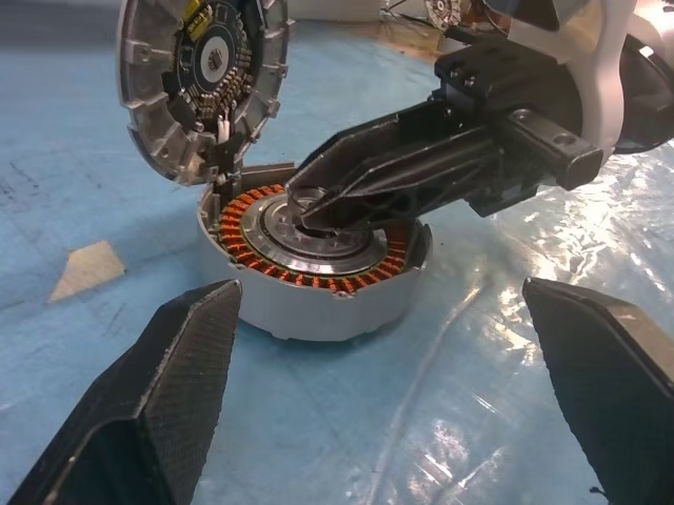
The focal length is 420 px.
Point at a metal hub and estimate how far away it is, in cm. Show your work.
Location: (293, 247)
Edges: (244, 214), (373, 264)
Apparent size = √((373 - 244)² + (264 - 214)²) = 138 px
Physical size ≈ 5.5 cm
Distance from the camera = focal length · physical size / apparent size = 420 · 5.5 / 138 = 16.7 cm
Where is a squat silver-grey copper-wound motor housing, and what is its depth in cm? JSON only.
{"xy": [202, 62], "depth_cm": 14.1}
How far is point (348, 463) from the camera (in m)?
0.130
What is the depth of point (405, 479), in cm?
12.9
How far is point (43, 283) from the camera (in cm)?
16.7
